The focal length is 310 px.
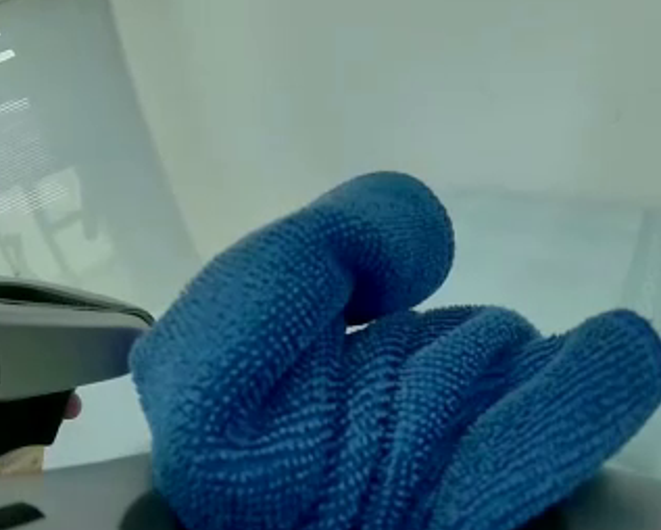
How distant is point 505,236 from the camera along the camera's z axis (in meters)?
0.316

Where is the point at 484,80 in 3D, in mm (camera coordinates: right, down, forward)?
(209, -253, 364)

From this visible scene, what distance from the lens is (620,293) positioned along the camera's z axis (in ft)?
0.621

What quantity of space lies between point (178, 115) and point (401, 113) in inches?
57.03

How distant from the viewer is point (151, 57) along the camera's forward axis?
1.484 metres

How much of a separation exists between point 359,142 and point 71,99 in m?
1.953

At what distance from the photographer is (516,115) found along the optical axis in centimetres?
35.3

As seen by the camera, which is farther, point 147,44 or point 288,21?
point 147,44

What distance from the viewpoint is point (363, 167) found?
0.631 metres

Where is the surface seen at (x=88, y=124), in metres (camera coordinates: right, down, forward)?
(-1.463, -0.835, 1.546)

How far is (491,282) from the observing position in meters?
0.257

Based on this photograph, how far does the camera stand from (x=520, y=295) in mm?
231

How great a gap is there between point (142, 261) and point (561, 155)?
2210mm

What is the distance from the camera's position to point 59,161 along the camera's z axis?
4.994ft

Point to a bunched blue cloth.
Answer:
[365,393]

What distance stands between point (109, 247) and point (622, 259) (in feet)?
7.561

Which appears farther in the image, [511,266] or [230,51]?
[230,51]

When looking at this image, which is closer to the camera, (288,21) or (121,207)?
(288,21)
